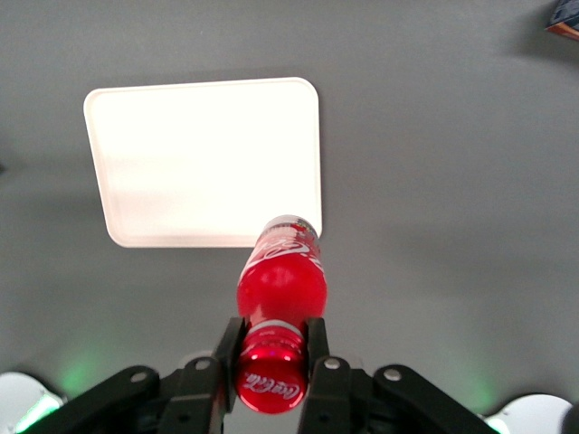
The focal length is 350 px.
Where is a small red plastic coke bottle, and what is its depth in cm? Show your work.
Pixel: (282, 289)
Edges: (239, 313), (322, 315)
Size in pixels = √((322 - 239)² + (315 - 313)²) = 83 px
True size ≈ 4.4 cm
Depth = focal length · true size / size in pixels = 350 · 4.4 / 83 = 18.6 cm
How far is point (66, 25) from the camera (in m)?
0.531
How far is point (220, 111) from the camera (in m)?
0.544
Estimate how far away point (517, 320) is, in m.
0.599
